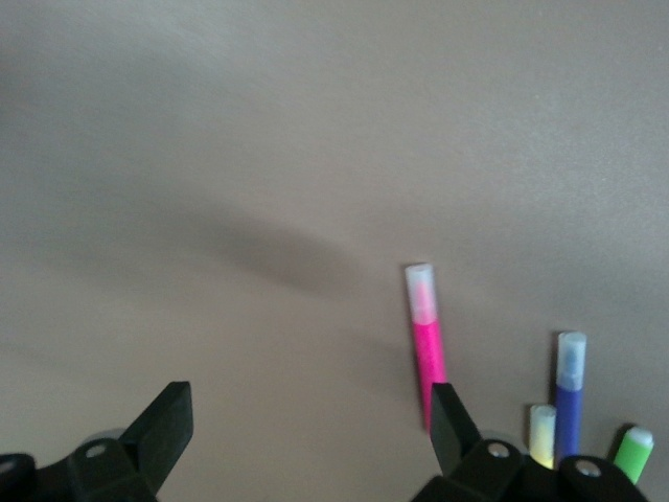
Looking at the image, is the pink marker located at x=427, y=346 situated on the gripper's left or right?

right

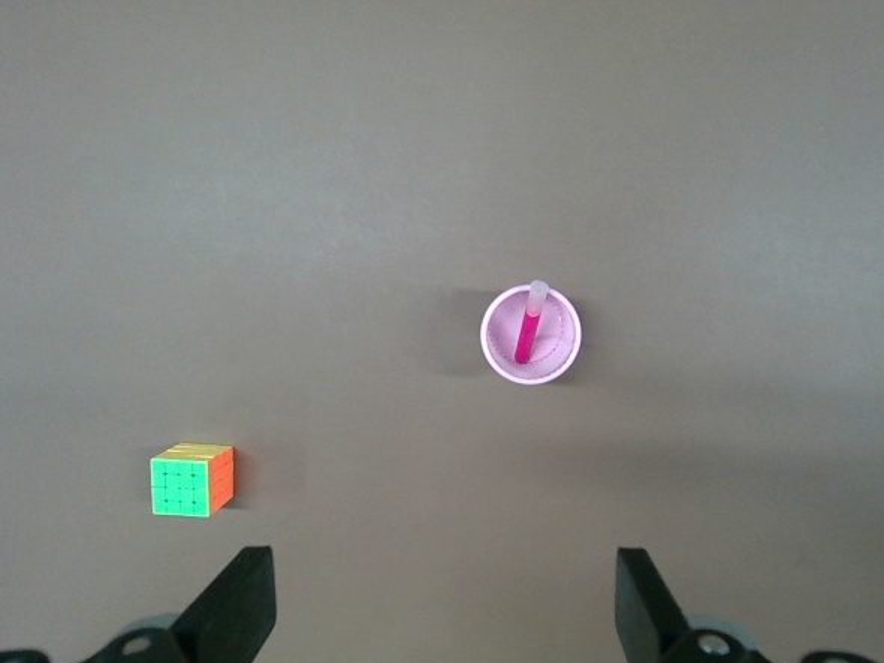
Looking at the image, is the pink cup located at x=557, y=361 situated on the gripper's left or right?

right

